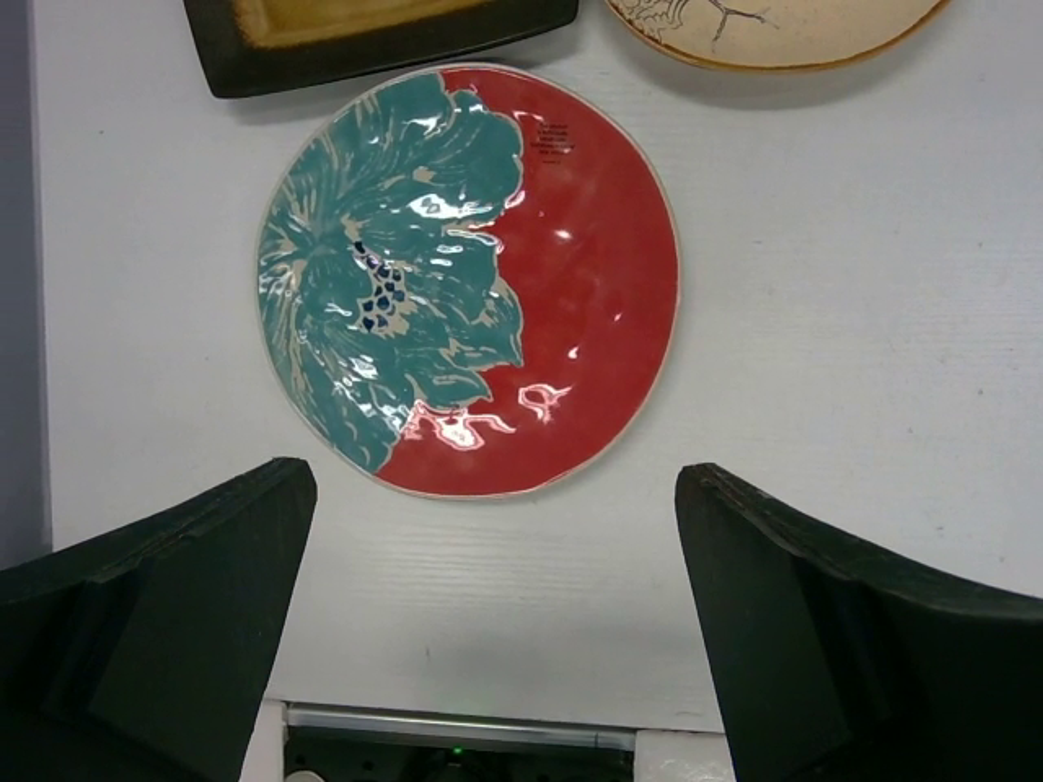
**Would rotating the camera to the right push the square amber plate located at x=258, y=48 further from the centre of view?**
yes

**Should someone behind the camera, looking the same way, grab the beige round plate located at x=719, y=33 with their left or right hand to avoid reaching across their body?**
right

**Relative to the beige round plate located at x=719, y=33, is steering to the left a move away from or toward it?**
away from

